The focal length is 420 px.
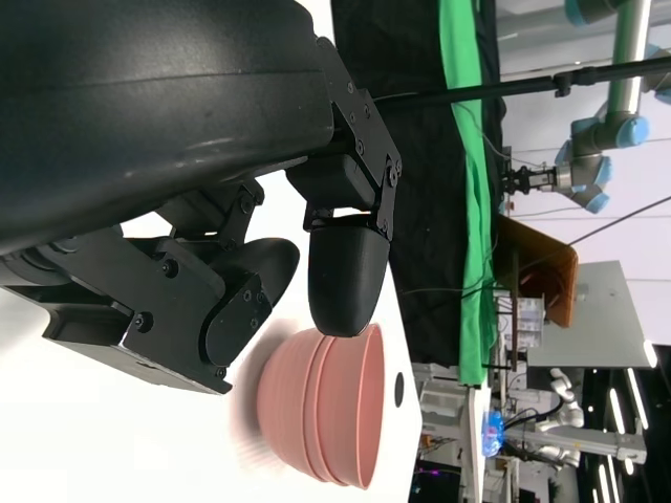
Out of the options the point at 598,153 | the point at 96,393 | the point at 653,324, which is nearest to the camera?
the point at 96,393

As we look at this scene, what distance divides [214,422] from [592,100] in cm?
199.3

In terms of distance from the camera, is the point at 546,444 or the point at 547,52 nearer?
the point at 547,52

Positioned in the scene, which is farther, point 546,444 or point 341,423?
point 546,444

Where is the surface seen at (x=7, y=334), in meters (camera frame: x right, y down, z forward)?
(-0.132, 0.033, 0.162)

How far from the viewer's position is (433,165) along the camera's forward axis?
84.7 cm

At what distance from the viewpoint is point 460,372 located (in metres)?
1.119

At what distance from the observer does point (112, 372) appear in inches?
8.11

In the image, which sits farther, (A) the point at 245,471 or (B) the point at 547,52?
(B) the point at 547,52

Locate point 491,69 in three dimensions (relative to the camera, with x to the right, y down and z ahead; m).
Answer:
(0.381, -0.463, 1.049)

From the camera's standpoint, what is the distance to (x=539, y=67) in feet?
4.708

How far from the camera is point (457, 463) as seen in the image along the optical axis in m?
2.951

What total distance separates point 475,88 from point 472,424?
101.2 centimetres

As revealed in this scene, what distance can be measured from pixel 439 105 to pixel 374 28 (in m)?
0.184

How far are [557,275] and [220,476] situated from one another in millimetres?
1044

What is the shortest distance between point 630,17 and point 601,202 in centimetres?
53.9

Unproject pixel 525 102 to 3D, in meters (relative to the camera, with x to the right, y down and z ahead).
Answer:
(0.801, -0.650, 1.791)

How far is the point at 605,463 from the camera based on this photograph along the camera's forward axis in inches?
171.77

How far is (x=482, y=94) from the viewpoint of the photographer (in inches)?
28.93

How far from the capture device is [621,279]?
1.539 m

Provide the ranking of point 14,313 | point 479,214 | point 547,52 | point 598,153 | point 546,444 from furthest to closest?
1. point 546,444
2. point 547,52
3. point 598,153
4. point 479,214
5. point 14,313

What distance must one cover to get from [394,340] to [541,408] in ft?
8.174

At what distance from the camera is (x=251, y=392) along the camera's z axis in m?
0.318
